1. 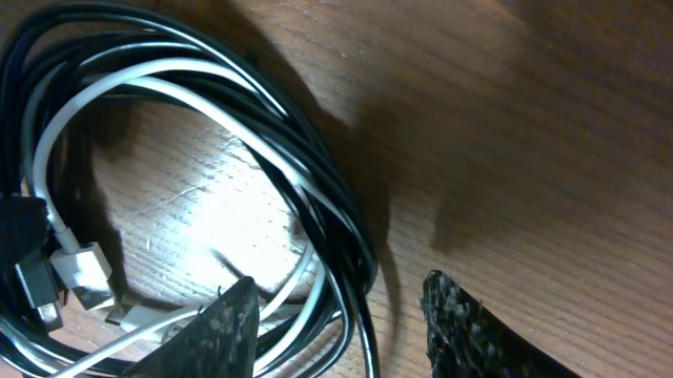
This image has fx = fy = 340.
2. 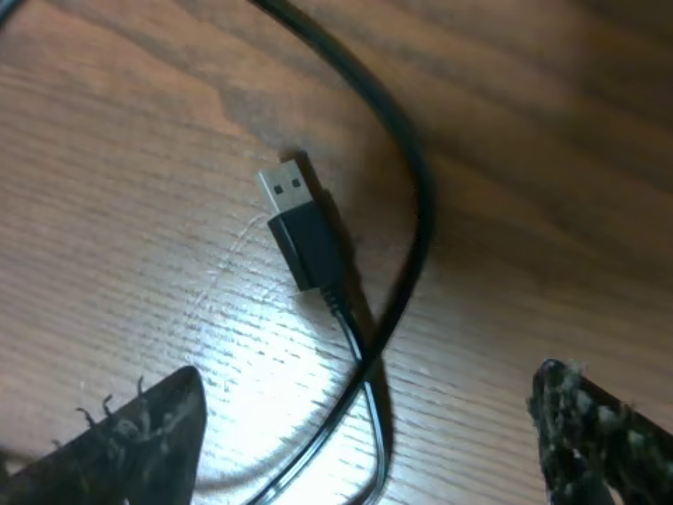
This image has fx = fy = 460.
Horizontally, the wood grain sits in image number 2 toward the right.
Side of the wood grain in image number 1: right.
